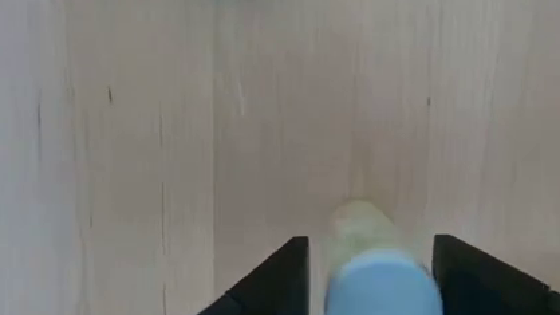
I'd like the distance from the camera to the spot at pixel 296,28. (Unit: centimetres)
Somewhere near 14.3 centimetres.
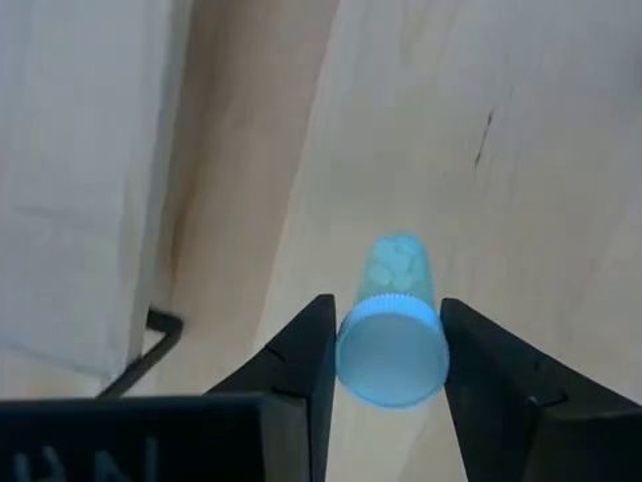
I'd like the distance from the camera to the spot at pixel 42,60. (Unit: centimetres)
Somewhere near 16.0 centimetres.
